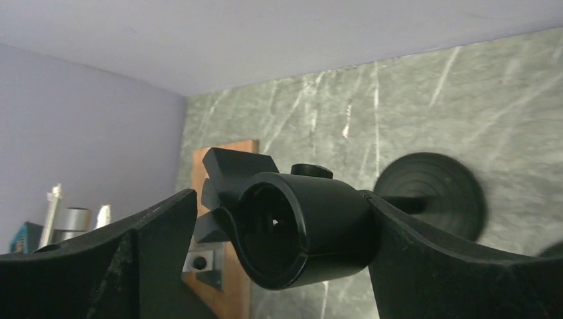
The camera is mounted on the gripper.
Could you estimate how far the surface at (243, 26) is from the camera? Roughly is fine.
33 cm

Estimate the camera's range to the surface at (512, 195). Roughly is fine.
25 cm

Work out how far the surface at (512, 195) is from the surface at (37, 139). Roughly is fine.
78 cm

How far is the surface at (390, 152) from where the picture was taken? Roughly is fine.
33 cm

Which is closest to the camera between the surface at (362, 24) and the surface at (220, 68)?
the surface at (362, 24)

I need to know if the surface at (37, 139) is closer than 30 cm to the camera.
no

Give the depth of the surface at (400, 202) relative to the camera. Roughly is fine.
27 cm

